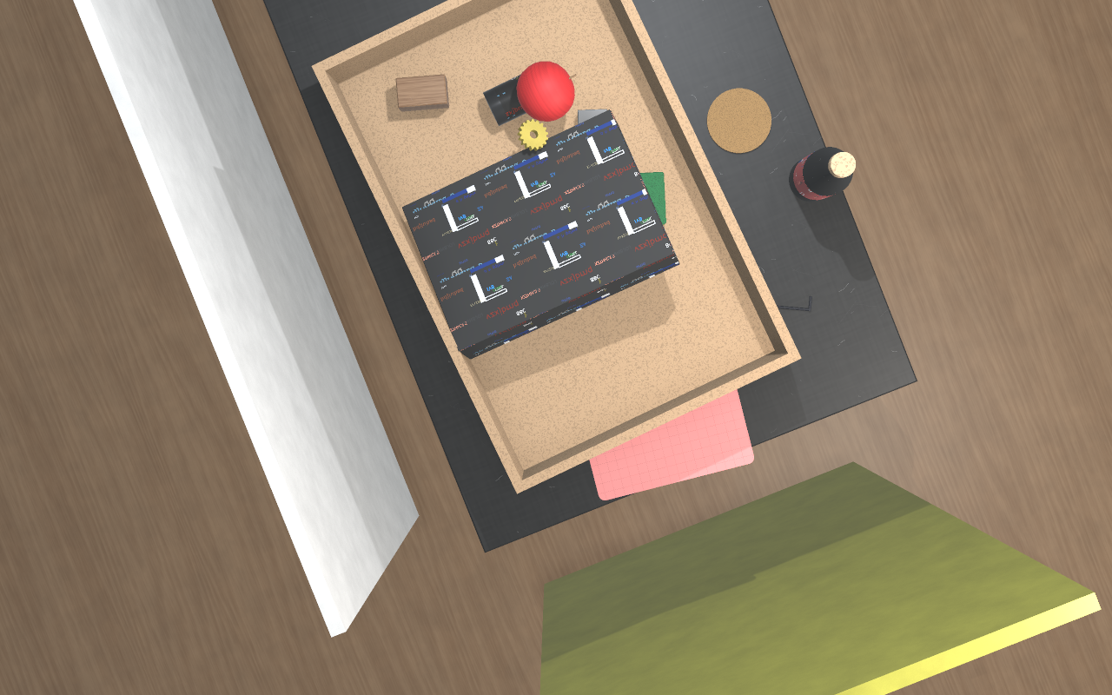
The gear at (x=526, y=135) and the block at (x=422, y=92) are 0.16 metres apart.
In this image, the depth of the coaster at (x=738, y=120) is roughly 2.07 metres.
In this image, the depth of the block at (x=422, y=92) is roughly 2.02 metres.
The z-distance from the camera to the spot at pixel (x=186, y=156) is 2.14 metres.
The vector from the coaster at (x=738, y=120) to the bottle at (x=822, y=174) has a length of 0.21 metres.
